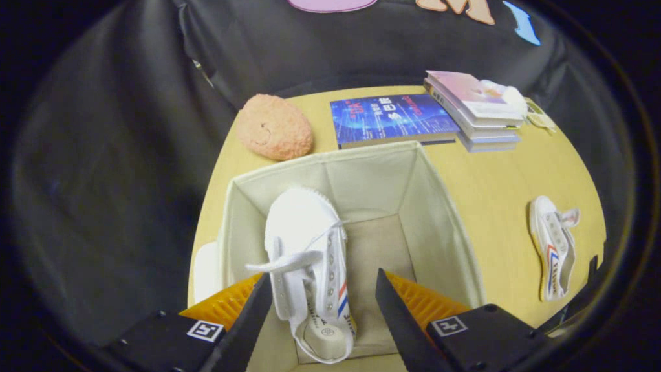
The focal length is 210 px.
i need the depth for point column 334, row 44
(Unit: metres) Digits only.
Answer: 0.512
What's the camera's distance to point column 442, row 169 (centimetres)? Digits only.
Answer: 36.2
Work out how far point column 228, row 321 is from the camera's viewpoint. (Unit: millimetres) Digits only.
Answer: 73
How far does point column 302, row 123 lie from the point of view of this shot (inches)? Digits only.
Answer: 14.9
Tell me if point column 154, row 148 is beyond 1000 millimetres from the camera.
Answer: no
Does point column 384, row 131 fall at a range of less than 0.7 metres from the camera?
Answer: yes
